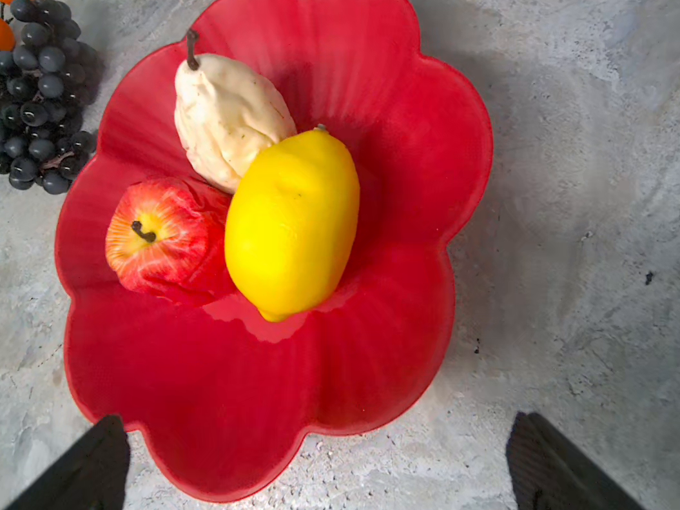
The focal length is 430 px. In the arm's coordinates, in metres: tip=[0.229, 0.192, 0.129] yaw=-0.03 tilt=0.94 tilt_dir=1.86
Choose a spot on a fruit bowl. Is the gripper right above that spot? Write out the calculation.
Fruit bowl: pixel (262, 396)
Going straight down, the gripper lands at: (394, 422)
Error right in the picture ≈ -0.071 m
Error up in the picture ≈ 0.007 m
Picture right, in the arm's axes = (cos(yaw), sin(yaw)) = (cos(-0.03), sin(-0.03)) = (1.000, -0.030)
Picture up, in the arm's axes = (-sin(yaw), cos(yaw)) = (0.030, 1.000)
Move = error right * picture right + error up * picture up = -0.071 * (1.000, -0.030) + 0.007 * (0.030, 1.000) = (-0.071, 0.009) m
Goal = tip + move = (0.229, 0.192) + (-0.071, 0.009) = (0.158, 0.201) m
Length of the move = sqrt((-0.071)^2 + 0.009^2) = 0.072 m
Lined up (within 0.02 m)? 0.072 >= 0.02, so no
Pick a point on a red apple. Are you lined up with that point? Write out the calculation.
Red apple: pixel (158, 238)
Going straight down, the gripper lands at: (394, 422)
Error right in the picture ≈ -0.112 m
Error up in the picture ≈ 0.075 m
Picture right, in the arm's axes = (cos(yaw), sin(yaw)) = (cos(-0.03), sin(-0.03)) = (1.000, -0.030)
Picture up, in the arm's axes = (-sin(yaw), cos(yaw)) = (0.030, 1.000)
Move = error right * picture right + error up * picture up = -0.112 * (1.000, -0.030) + 0.075 * (0.030, 1.000) = (-0.110, 0.078) m
Goal = tip + move = (0.229, 0.192) + (-0.110, 0.078) = (0.119, 0.270) m
Length of the move = sqrt((-0.110)^2 + 0.078^2) = 0.135 m
Lined up (within 0.02 m)? 0.135 >= 0.02, so no
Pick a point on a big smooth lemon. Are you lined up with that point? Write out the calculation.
Big smooth lemon: pixel (291, 222)
Going straight down, the gripper lands at: (394, 422)
Error right in the picture ≈ -0.040 m
Error up in the picture ≈ 0.075 m
Picture right, in the arm's axes = (cos(yaw), sin(yaw)) = (cos(-0.03), sin(-0.03)) = (1.000, -0.030)
Picture up, in the arm's axes = (-sin(yaw), cos(yaw)) = (0.030, 1.000)
Move = error right * picture right + error up * picture up = -0.040 * (1.000, -0.030) + 0.075 * (0.030, 1.000) = (-0.038, 0.076) m
Goal = tip + move = (0.229, 0.192) + (-0.038, 0.076) = (0.191, 0.268) m
Length of the move = sqrt((-0.038)^2 + 0.076^2) = 0.085 m
Lined up (within 0.02 m)? 0.085 >= 0.02, so no
